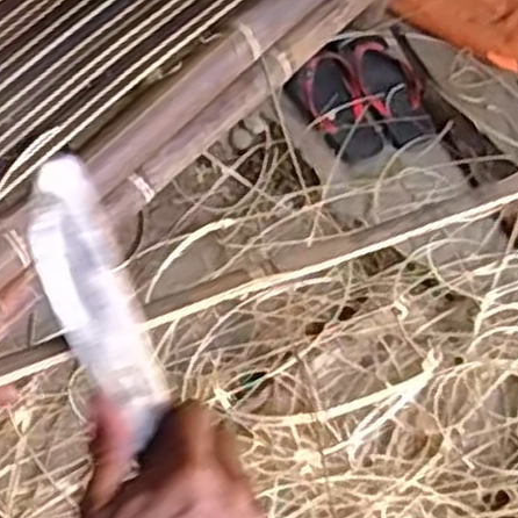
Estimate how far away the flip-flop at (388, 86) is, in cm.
157.5
